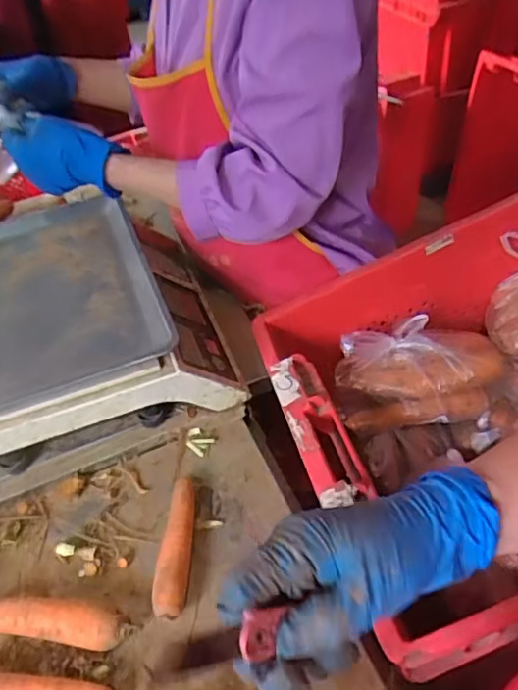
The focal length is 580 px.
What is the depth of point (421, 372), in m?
0.681
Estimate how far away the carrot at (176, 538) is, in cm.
54.2
